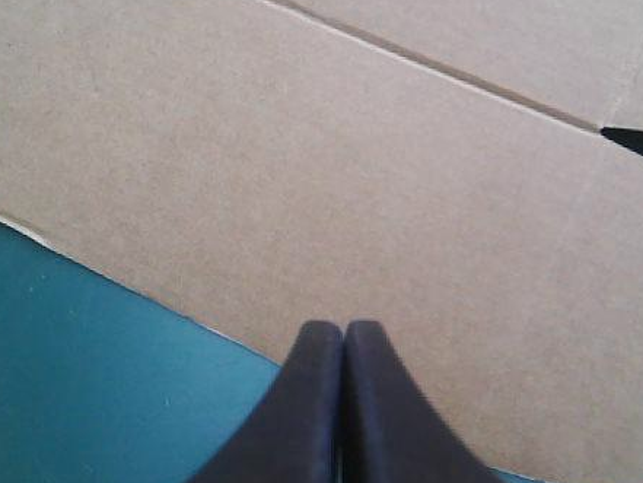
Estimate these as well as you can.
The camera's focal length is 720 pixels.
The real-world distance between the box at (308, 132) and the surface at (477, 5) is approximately 7cm.
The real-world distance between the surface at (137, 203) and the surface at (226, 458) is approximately 15cm.
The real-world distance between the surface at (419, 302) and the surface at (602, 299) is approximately 5cm.
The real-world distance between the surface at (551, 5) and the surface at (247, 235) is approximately 12cm.
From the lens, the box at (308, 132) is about 23cm away.
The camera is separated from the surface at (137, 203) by 22cm.
